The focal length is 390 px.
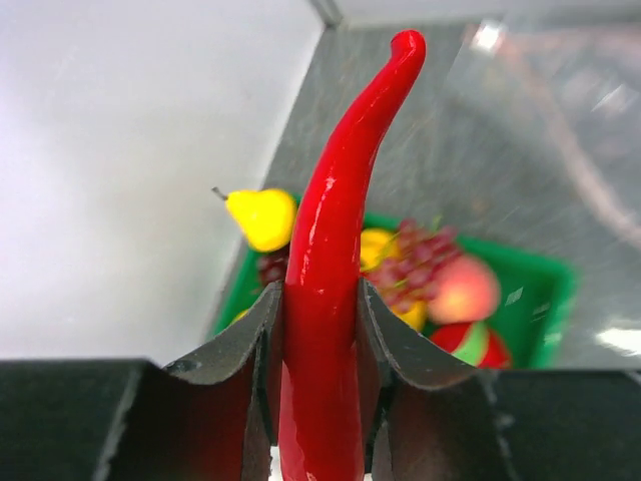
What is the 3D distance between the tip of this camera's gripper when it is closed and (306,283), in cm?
2.2

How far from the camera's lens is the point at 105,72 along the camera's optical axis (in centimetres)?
43.6

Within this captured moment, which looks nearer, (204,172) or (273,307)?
(273,307)

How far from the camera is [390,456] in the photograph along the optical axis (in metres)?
0.072

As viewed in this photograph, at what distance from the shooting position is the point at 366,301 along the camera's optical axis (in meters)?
0.119

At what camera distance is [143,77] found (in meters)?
0.471

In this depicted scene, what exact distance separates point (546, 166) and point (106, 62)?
510 millimetres

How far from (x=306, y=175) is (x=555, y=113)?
1.098 feet

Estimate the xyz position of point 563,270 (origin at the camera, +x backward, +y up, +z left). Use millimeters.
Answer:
(-351, -25, -214)

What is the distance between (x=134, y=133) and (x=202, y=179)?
116mm

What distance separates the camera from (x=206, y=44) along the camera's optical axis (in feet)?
1.722

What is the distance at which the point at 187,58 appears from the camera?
509mm

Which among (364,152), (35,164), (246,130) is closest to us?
(364,152)

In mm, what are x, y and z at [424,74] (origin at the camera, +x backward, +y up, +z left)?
(-554, 237, -139)

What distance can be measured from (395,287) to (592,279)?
0.660 feet

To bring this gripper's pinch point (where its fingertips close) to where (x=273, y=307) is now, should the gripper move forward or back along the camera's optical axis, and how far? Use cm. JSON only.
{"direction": "back", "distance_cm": 3.5}

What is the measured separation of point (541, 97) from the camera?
468mm

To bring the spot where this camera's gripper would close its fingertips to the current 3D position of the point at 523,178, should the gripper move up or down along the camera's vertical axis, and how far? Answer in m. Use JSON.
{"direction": "up", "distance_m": 0.091}

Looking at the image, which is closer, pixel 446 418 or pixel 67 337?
pixel 446 418

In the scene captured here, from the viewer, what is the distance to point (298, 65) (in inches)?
26.24

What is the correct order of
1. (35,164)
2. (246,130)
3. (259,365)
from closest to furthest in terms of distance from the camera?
(259,365) < (35,164) < (246,130)

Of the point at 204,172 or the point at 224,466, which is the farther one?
the point at 204,172

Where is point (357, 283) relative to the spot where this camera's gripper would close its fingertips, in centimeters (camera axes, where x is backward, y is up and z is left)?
(1.4, 0.4, -1.2)

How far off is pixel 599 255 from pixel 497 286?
10.3cm

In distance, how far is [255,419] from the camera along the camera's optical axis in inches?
3.01

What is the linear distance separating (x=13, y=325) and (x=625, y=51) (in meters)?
0.744

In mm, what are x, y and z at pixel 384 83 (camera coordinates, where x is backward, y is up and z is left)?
(-138, 56, -20)
